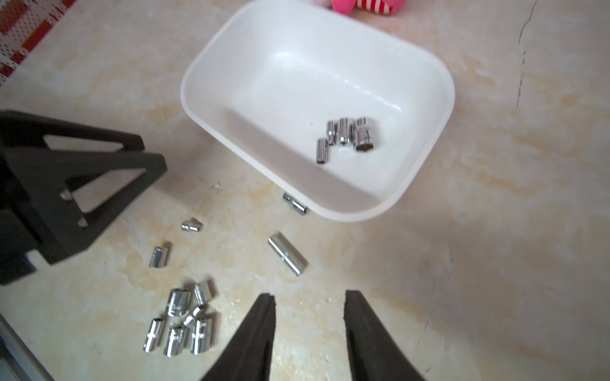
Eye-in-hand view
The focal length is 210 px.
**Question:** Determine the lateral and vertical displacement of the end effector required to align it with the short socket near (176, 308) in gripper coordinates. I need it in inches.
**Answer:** Left: 5.1 inches; down: 4.2 inches.

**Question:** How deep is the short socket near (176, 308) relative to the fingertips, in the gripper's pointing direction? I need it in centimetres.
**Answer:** About 7.5 centimetres.

